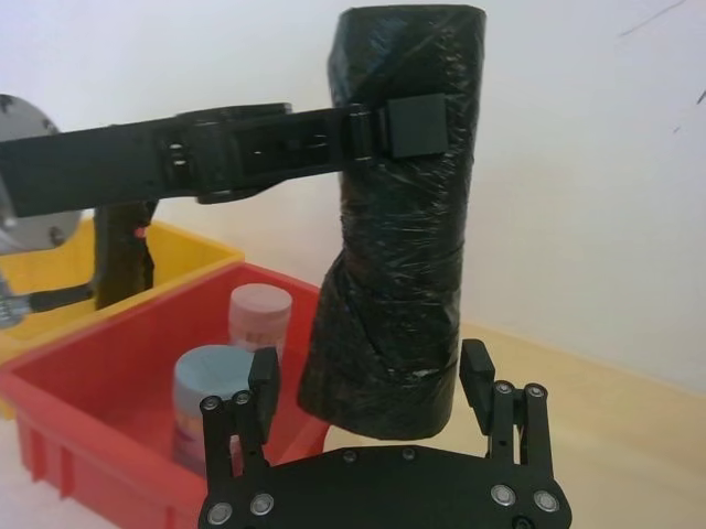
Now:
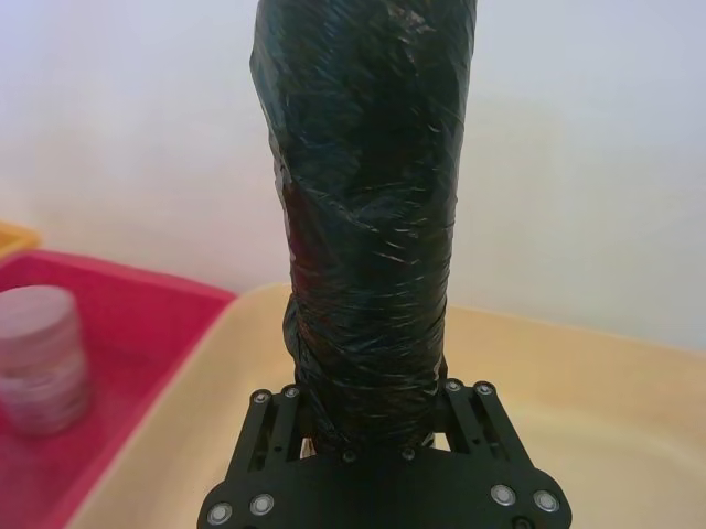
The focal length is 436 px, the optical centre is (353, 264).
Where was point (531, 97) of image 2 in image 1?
[634, 197]
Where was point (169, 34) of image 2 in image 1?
hidden
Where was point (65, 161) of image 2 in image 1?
[259, 204]
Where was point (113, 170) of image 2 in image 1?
[293, 214]
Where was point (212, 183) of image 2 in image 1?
hidden
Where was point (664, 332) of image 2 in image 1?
out of view
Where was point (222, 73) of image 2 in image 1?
hidden
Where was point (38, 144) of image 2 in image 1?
hidden
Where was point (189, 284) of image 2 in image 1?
hidden
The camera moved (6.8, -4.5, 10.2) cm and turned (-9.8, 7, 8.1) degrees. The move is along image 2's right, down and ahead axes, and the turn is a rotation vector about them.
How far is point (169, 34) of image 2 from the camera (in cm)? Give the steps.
Same point in image 1: hidden, so can't triangulate
Depth by eye ≈ 32.2 cm
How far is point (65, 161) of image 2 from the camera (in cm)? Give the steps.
Same point in image 1: (259, 204)
Lens distortion: small
Without the rotation = (259, 204) rotated by (9.8, -7, -8.1) degrees = (183, 141)
Parallax in x = 183 − 65 = 118 px
Pixels from centre = 183 − 353 = -170 px
Depth = (focal length × move right − pixels from centre × move ahead) / parallax = (436 × 6.8 − (-170) × 10.2) / 118 = (2964.8 − (-1734)) / 118 = 4698.8 / 118 = 39.8 cm
